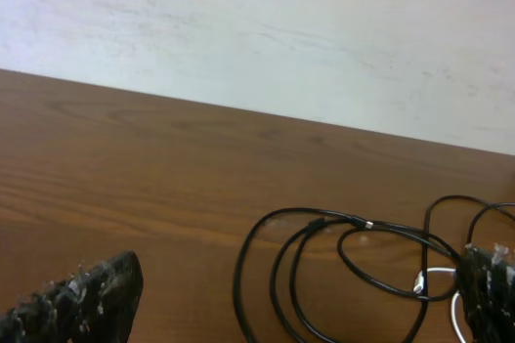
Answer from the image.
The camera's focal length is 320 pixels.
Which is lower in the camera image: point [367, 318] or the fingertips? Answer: Point [367, 318].
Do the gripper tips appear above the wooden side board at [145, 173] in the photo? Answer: No.
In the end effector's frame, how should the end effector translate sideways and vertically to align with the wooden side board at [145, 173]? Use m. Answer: 0.185 m left, 0.100 m down.
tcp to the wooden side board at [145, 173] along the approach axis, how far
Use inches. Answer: About 11.0 in.
